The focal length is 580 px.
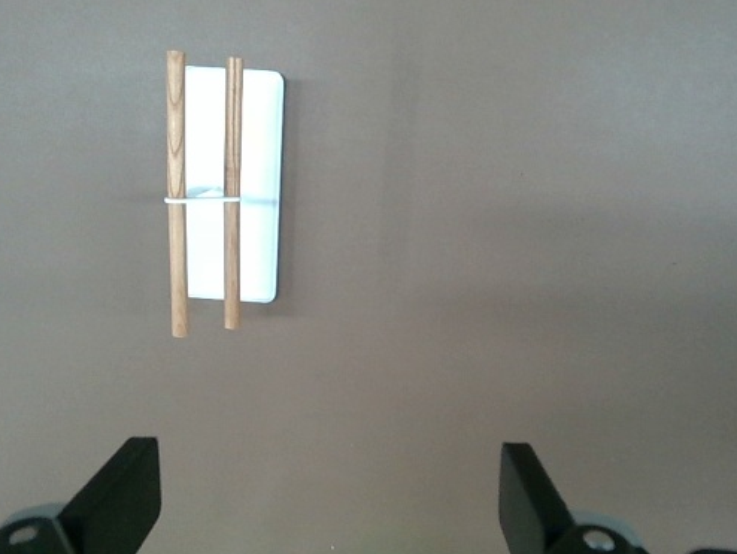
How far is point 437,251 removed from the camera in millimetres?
615

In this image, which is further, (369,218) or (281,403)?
(281,403)

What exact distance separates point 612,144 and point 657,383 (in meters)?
0.268

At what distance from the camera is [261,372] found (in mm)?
649

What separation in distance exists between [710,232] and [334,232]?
1.300ft

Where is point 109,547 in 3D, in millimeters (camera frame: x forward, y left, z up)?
(126, 56, -59)

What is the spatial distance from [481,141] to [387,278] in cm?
17.3

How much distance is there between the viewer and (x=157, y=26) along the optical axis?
0.569m

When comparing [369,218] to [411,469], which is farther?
[411,469]

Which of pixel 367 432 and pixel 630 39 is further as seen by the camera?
pixel 367 432

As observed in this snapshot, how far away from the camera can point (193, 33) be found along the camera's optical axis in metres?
0.570

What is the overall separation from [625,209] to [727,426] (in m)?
0.277

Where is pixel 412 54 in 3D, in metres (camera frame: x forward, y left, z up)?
(0.571, -0.044, 0.223)

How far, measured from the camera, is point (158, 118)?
1.934 ft

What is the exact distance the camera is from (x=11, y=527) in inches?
4.33

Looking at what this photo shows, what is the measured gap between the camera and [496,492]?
2.208ft

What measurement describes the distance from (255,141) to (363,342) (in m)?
0.243

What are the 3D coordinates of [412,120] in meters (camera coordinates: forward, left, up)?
(0.586, -0.045, 0.160)

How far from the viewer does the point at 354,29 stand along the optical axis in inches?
22.32

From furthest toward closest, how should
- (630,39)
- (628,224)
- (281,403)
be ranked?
(281,403) → (628,224) → (630,39)

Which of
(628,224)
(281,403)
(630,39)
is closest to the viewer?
(630,39)

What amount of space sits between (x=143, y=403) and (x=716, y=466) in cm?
65.6

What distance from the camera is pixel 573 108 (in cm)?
58.0
